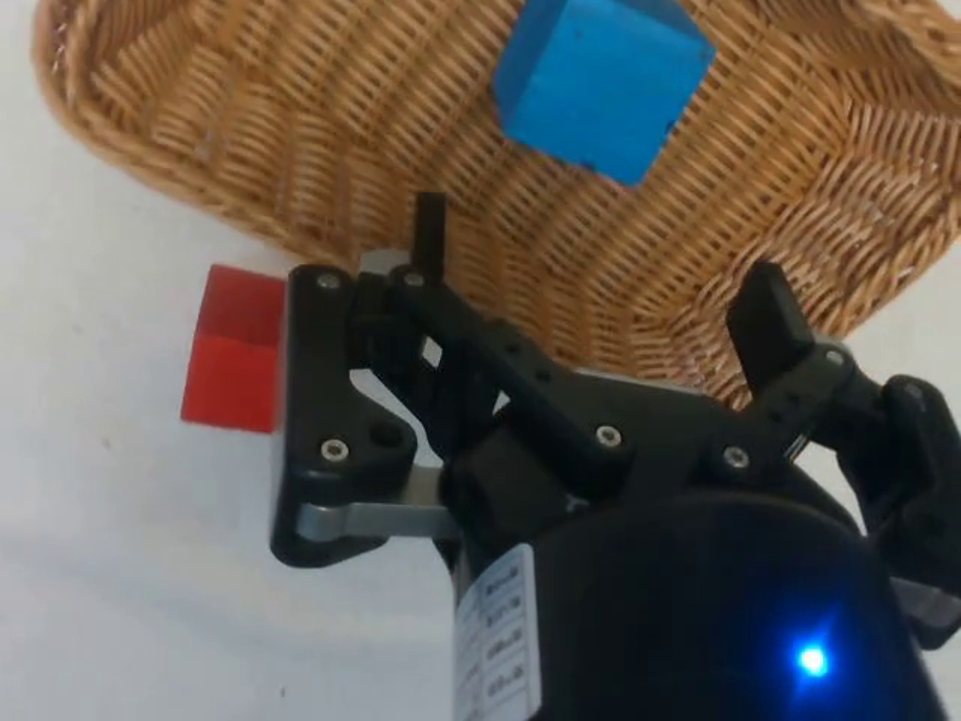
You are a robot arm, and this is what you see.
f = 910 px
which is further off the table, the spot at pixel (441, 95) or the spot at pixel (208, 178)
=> the spot at pixel (208, 178)
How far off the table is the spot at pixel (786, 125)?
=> about 1.6 cm
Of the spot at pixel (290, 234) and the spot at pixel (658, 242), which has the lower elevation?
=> the spot at pixel (658, 242)
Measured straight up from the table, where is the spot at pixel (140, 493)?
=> about 0.0 cm
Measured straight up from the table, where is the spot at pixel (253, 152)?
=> about 4.4 cm
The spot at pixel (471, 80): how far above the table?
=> about 1.6 cm
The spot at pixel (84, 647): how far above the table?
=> about 0.0 cm
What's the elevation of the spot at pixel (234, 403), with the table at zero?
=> about 4.9 cm
